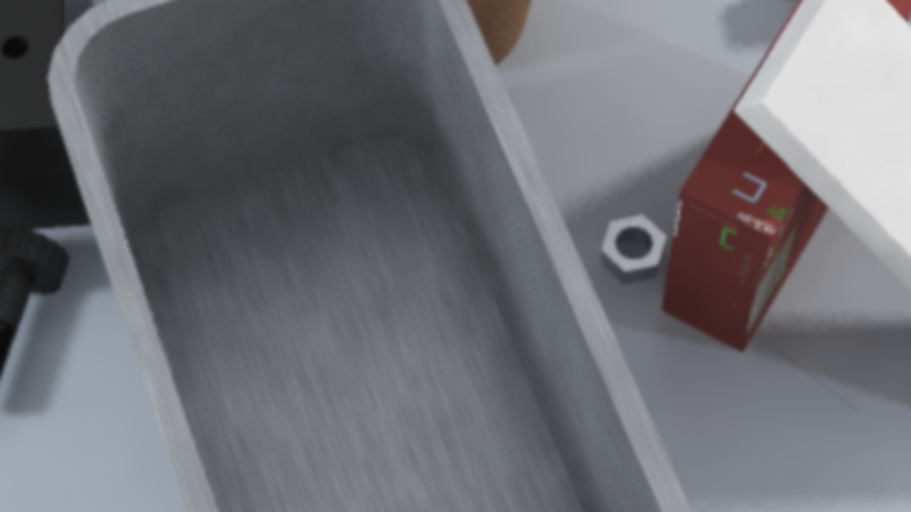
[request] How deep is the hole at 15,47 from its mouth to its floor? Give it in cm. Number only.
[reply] 0.7
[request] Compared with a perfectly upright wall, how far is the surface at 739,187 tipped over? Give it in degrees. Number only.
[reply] 90
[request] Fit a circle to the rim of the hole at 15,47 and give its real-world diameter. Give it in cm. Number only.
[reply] 0.9
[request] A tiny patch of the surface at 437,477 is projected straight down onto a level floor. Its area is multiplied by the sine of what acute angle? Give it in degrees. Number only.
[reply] 90
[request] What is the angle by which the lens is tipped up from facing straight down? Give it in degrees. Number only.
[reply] 27
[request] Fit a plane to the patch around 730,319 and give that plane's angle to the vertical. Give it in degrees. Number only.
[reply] 0
